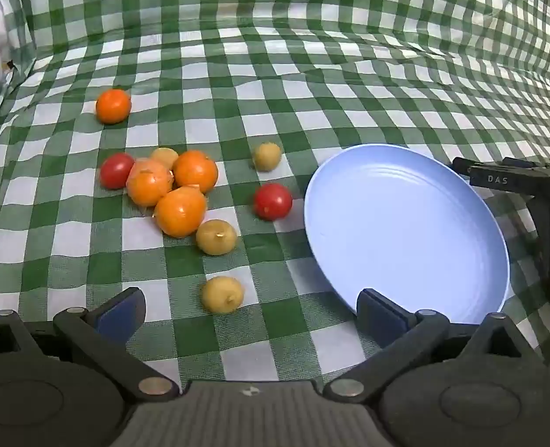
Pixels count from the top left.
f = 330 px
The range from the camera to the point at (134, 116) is 0.32 m.
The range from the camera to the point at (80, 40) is 0.39 m.
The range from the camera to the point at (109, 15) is 0.38 m.
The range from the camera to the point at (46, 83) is 0.34 m.
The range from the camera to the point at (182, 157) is 0.26 m.
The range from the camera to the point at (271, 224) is 0.27 m.
